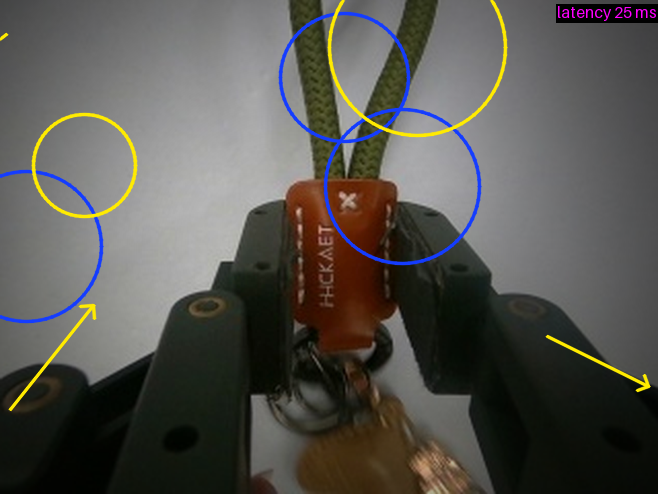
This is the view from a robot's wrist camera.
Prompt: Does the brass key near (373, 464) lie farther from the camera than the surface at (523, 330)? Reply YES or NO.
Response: YES

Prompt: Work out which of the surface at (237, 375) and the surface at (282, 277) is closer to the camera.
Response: the surface at (237, 375)

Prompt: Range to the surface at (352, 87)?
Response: 13.3 centimeters

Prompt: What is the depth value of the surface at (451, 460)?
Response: 13.5 centimeters

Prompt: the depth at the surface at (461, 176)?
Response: 13.7 centimeters

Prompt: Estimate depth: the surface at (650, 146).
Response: 14.5 centimeters

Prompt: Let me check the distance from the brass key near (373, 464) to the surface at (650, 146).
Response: 13.2 centimeters

